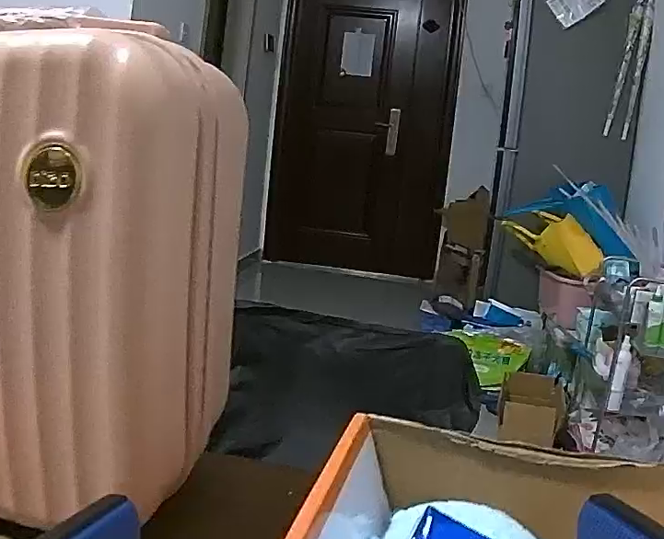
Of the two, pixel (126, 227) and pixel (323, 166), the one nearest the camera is pixel (126, 227).
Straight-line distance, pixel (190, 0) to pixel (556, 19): 1.61 m.
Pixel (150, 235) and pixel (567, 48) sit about 2.74 m from each other.
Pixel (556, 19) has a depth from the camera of 2.61 m.
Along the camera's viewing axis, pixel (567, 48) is 2.63 m out.
